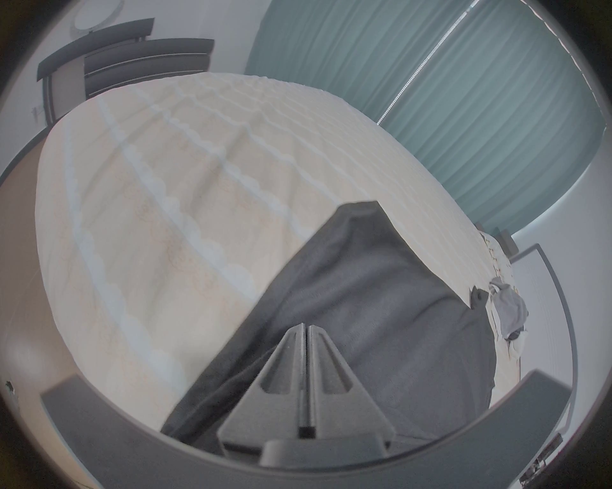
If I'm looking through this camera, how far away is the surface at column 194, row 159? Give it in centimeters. 14.3
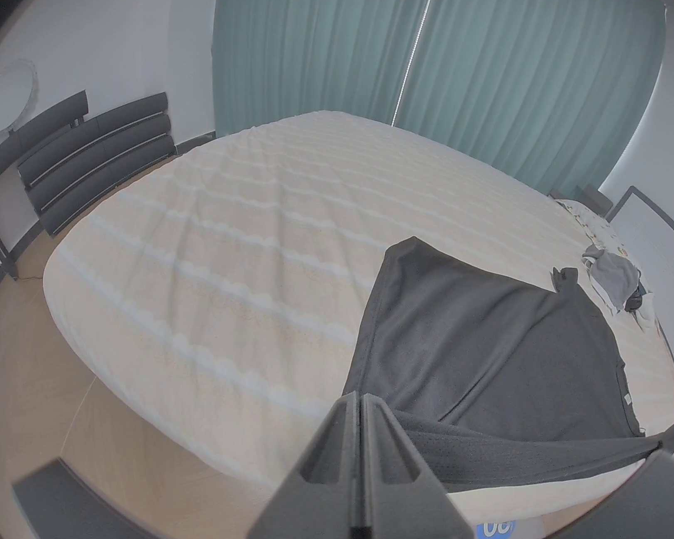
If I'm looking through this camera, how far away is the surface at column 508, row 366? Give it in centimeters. 19.0
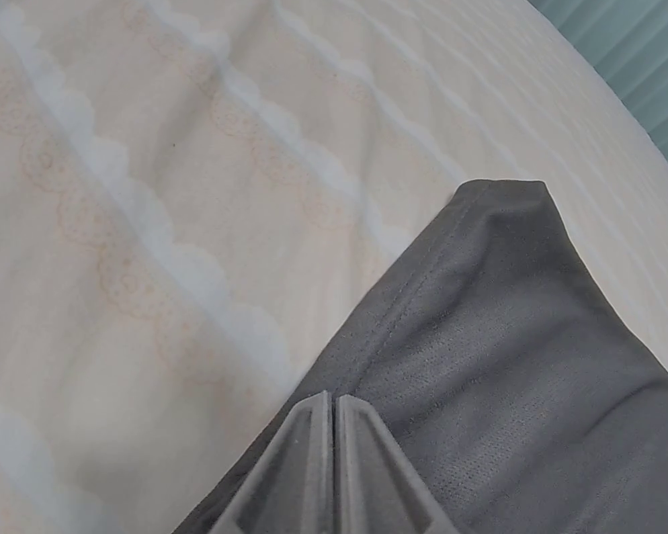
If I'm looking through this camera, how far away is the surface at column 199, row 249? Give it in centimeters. 11.8
